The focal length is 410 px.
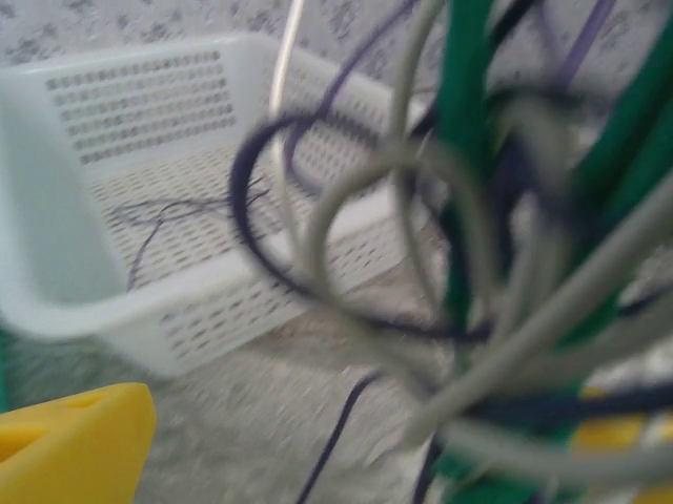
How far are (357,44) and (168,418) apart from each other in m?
0.513

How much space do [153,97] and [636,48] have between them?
1.871ft

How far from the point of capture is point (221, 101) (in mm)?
458

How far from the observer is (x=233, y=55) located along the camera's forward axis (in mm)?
442

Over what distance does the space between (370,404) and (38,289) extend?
0.172m

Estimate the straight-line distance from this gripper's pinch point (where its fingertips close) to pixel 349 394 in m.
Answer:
0.155

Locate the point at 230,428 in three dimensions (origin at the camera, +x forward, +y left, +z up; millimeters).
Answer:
(224, 61, -96)

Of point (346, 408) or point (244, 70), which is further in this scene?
point (244, 70)

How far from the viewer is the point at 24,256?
179 mm

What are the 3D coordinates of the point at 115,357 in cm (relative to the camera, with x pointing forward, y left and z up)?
(25.7, 14.2, -6.6)

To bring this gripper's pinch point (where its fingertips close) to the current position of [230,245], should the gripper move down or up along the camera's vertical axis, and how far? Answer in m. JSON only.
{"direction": "up", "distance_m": 0.041}

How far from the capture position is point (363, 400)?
0.237m

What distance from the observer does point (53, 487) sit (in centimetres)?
6.5

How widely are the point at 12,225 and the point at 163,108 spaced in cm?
27.5

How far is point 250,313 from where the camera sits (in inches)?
9.01

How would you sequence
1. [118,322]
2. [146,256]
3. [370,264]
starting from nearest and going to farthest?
1. [118,322]
2. [370,264]
3. [146,256]

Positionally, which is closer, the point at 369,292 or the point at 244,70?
the point at 369,292

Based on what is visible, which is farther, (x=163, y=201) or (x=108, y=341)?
(x=163, y=201)

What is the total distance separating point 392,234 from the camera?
10.33 inches

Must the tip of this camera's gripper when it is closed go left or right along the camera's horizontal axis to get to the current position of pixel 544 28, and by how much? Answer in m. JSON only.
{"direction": "right", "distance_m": 0.289}

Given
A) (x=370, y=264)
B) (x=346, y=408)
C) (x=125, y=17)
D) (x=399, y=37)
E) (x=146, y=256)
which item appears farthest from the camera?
(x=399, y=37)

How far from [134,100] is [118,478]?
1.369ft

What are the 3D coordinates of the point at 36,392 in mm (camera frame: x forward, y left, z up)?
(237, 177, -81)

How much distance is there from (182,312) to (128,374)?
9.6 cm

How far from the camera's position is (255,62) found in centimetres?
43.9

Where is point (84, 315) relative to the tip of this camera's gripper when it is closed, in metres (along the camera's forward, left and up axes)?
(0.055, 0.094, 0.012)

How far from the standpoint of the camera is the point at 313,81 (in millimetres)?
374
